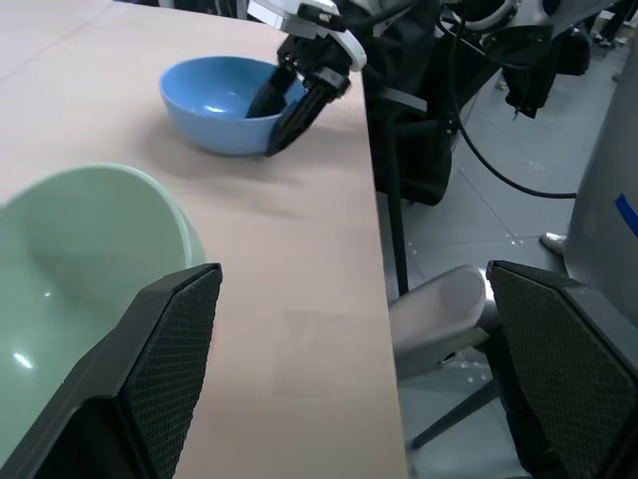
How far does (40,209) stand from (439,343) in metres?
0.411

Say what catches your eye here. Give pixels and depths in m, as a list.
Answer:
- green bowl [71, 269]: 0.211 m

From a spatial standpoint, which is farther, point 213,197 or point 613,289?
point 213,197

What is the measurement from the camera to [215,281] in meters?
0.100

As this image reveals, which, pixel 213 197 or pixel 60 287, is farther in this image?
pixel 213 197

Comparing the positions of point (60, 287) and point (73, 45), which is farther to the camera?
point (73, 45)

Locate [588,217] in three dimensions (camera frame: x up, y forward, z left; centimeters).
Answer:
(1.7, 27.6, -19.1)

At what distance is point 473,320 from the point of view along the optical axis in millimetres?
403

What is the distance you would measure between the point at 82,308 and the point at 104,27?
0.499m

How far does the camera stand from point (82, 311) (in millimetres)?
220

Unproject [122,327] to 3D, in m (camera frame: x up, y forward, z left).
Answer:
(-0.015, 0.068, 0.034)

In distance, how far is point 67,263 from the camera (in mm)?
209

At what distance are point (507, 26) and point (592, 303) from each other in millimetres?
372

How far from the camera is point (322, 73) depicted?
31.5 centimetres

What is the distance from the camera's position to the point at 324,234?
306mm

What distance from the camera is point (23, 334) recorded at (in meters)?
0.208

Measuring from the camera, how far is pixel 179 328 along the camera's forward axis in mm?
74
